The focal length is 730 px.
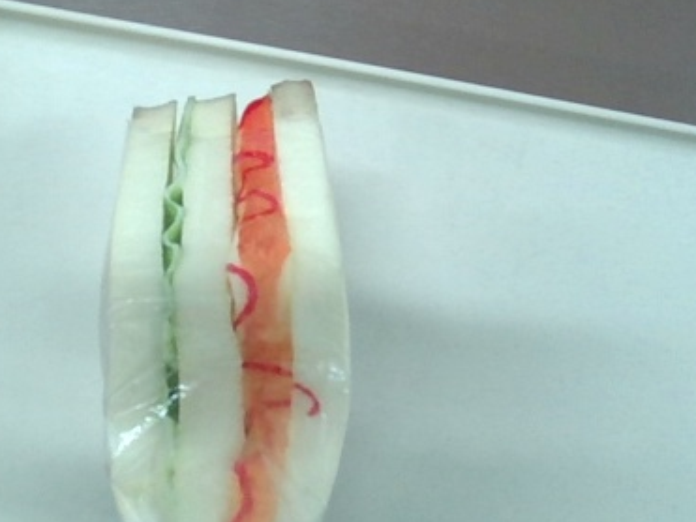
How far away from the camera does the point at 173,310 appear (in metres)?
0.129

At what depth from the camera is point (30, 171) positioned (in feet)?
0.852

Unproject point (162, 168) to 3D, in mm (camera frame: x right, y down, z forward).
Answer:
(-37, -18, 143)

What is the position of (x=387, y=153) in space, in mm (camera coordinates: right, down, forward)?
(14, -40, 278)

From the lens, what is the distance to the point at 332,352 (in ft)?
0.429

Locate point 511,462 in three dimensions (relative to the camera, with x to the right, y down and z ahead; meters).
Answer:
(0.067, 0.083, 0.302)

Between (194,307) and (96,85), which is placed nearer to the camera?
(194,307)

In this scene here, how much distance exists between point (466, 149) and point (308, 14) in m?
0.077

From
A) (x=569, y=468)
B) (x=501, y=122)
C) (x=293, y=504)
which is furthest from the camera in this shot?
(x=569, y=468)

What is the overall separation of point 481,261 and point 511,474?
3.54 inches

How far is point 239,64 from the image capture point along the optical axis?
0.266 m

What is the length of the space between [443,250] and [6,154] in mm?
167

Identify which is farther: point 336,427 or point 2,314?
point 2,314

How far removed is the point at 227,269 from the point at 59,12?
169mm

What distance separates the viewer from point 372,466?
0.294 m

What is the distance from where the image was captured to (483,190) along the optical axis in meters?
0.286

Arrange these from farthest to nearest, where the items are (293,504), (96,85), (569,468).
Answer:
1. (569,468)
2. (96,85)
3. (293,504)

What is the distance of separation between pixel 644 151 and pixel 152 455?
23.7 cm

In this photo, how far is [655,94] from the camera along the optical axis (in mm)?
291

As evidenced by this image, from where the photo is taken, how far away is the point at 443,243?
28.6cm

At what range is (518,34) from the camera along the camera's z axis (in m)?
0.281

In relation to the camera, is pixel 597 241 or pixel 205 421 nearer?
pixel 205 421

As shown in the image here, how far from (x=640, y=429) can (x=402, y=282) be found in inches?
4.68
